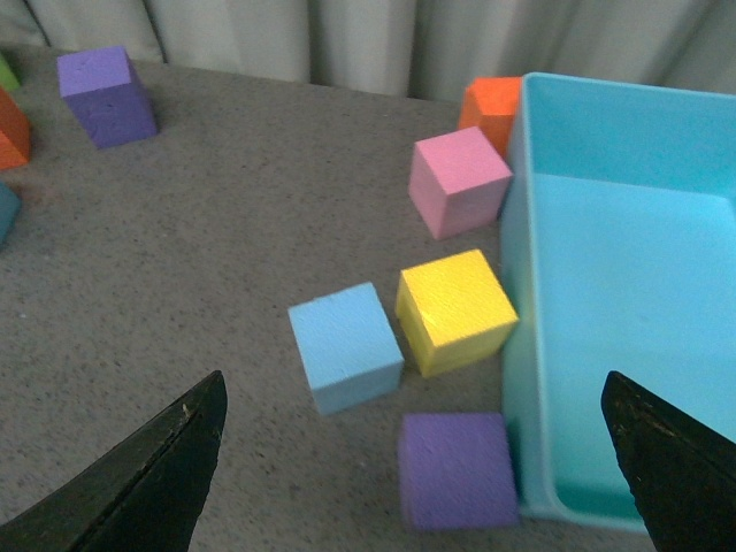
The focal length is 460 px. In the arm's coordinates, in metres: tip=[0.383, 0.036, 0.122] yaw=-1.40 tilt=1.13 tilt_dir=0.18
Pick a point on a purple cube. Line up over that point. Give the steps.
Purple cube: at (457, 469)
Going straight down, the gripper lands at: (382, 522)
Gap right in the image ≈ 0.039 m
Gap up in the image ≈ 0.019 m
Image right, in the arm's axes = (cos(yaw), sin(yaw)) = (cos(-1.40), sin(-1.40)) = (0.170, -0.985)
Image up, in the arm's axes = (-sin(yaw), cos(yaw)) = (0.985, 0.170)
Move = gap right * image right + gap up * image up = 0.039 * (0.170, -0.985) + 0.019 * (0.985, 0.170) = (0.025, -0.035) m
Goal = tip + move = (0.383, 0.036) + (0.025, -0.035) = (0.408, 0.001) m
Length of the move = sqrt(0.025^2 + (-0.035)^2) = 0.043 m
Lined up before the move (within 0.02 m)? 0.043 >= 0.02, so no
